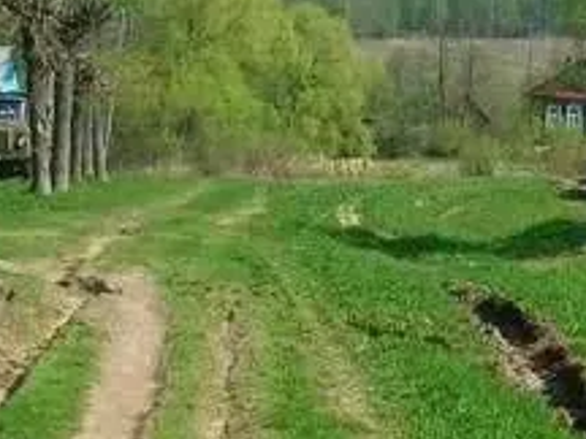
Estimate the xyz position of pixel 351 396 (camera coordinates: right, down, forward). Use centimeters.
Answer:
(43, 130, 1860)

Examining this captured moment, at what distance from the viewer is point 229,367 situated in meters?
20.5

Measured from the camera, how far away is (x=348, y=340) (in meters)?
23.2

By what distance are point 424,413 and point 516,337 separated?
301 inches

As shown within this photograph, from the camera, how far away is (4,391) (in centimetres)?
1912

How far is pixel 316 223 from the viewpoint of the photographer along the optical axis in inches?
1756

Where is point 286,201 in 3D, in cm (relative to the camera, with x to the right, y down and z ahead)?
(-13, -37, 5447)

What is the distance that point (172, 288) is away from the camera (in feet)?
92.6

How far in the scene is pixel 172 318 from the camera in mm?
24808

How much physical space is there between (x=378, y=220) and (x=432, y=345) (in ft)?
77.2

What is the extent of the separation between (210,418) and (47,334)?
20.2 ft

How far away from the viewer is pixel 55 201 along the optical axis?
4716cm

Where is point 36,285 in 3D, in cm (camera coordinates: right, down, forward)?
(-275, 72, 2778)

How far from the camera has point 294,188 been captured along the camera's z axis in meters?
65.8

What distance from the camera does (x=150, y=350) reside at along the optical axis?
21817 millimetres
